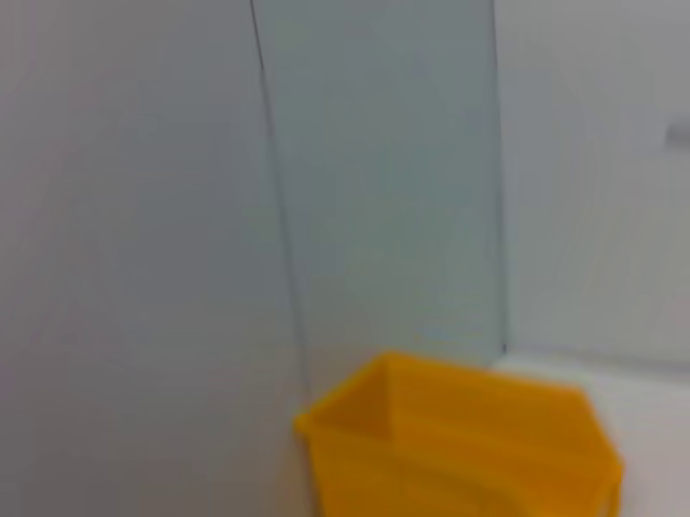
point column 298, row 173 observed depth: 50.5cm.
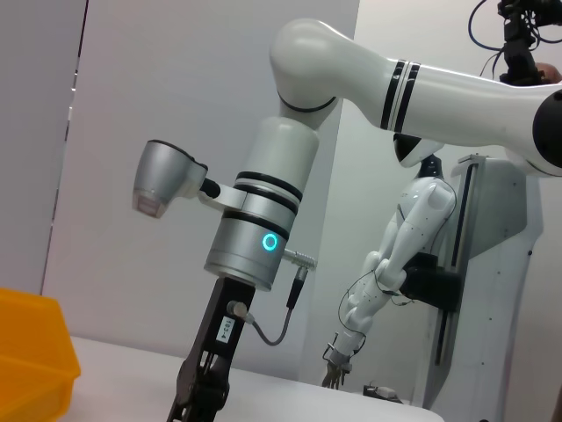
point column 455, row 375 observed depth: 195.7cm.
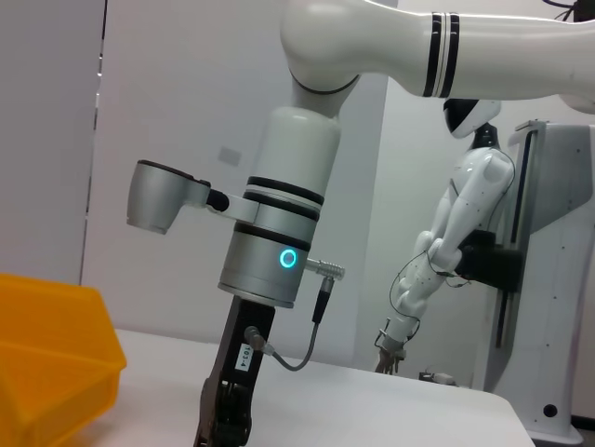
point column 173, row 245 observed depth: 80.2cm.
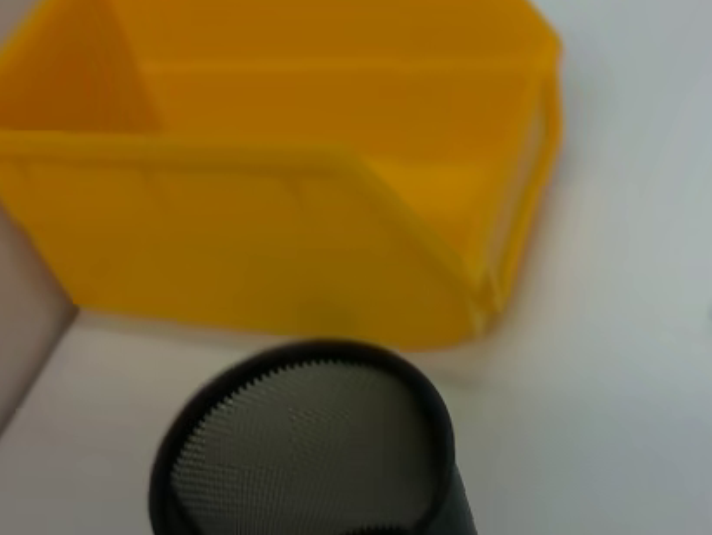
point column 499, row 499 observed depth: 37.9cm.
